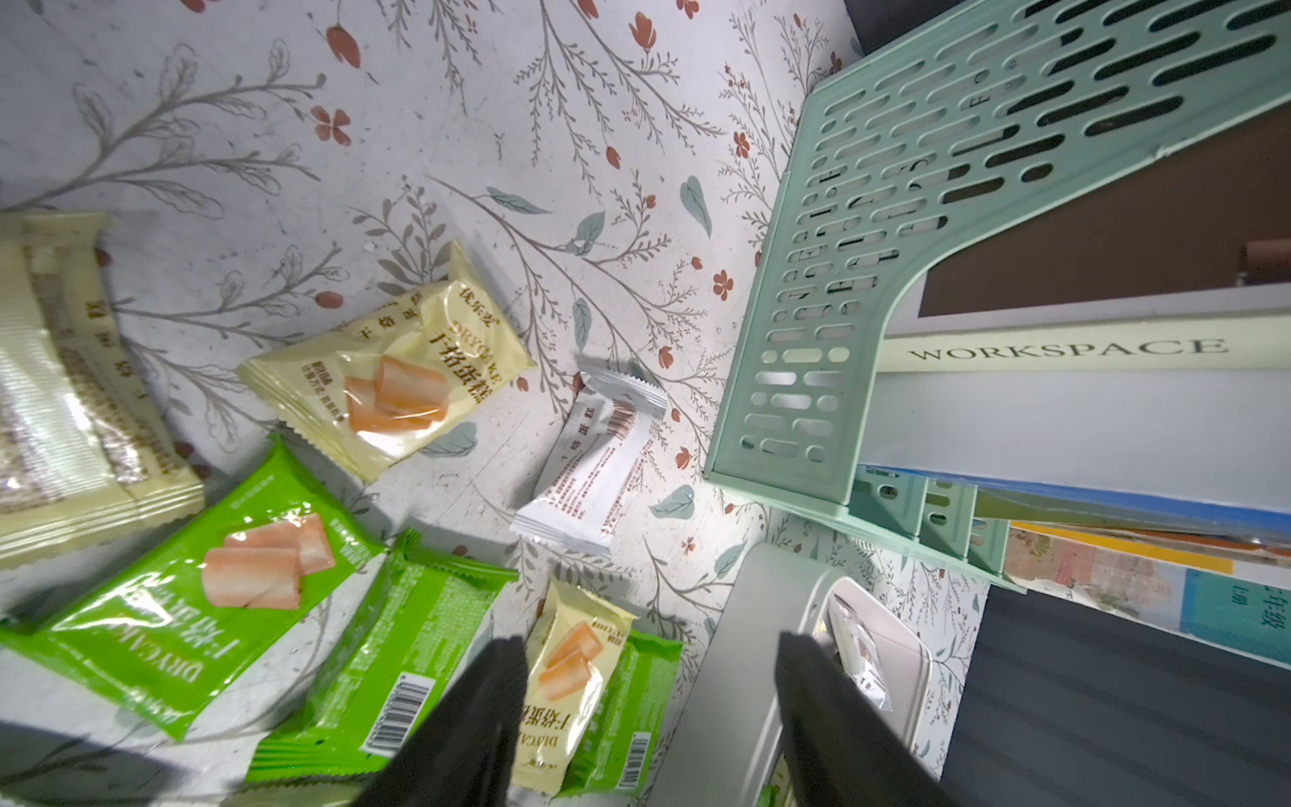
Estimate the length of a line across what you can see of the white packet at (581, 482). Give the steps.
Real span ≈ 7.9 cm
Endpoints: (558, 541), (625, 375)
Apparent span = √((625 - 558)² + (541 - 375)²) = 179 px
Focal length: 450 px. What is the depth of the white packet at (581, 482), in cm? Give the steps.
Depth = focal length × real span / apparent span = 450 × 7.9 / 179 = 19.9 cm
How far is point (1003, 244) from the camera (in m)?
0.188
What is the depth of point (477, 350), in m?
0.167
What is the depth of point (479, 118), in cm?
18.5
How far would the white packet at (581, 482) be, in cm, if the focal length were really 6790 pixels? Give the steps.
Depth = focal length × real span / apparent span = 6790 × 7.9 / 179 = 299.7 cm
